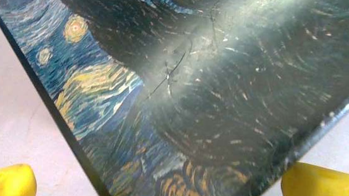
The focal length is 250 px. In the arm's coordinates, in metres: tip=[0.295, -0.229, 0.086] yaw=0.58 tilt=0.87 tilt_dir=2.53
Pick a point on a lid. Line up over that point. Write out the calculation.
Lid: at (203, 73)
Where the gripper would land: (157, 176)
Gap right in the picture ≈ 0.024 m
Gap up in the picture ≈ 0.033 m
Picture right, in the arm's axes = (cos(yaw), sin(yaw)) = (cos(0.58), sin(0.58)) = (0.836, 0.548)
Picture up, in the arm's axes = (-sin(yaw), cos(yaw)) = (-0.548, 0.836)
Move = gap right * picture right + gap up * picture up = 0.024 * (0.836, 0.548) + 0.033 * (-0.548, 0.836) = (0.002, 0.041) m
Goal = tip + move = (0.295, -0.229) + (0.002, 0.041) = (0.297, -0.188) m
Length of the move = sqrt(0.002^2 + 0.041^2) = 0.041 m
Lined up before the move (within 0.02 m)? 0.041 >= 0.02, so no
